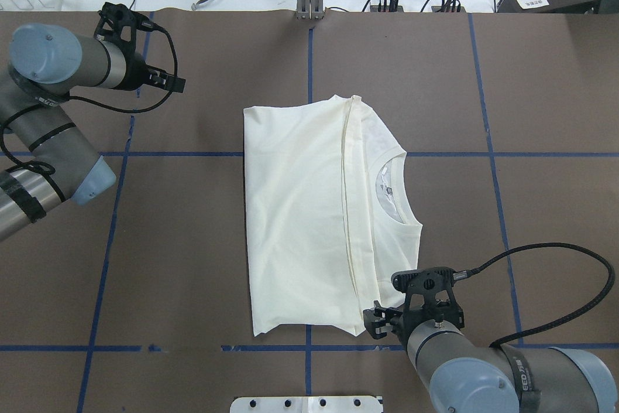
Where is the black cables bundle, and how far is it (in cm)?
(449, 3), 112.4 cm
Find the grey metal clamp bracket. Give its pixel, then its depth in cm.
(309, 6), 99.1 cm
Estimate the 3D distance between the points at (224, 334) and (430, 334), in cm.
41.6
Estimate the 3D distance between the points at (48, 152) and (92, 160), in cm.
5.8
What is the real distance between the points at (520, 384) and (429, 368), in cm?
9.4
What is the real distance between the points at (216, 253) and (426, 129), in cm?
53.4
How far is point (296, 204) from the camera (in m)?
0.846
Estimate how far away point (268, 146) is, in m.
0.875
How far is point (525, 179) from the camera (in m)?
0.887
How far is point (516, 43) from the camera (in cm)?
101.4
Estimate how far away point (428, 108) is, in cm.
94.2
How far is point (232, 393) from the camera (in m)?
0.725
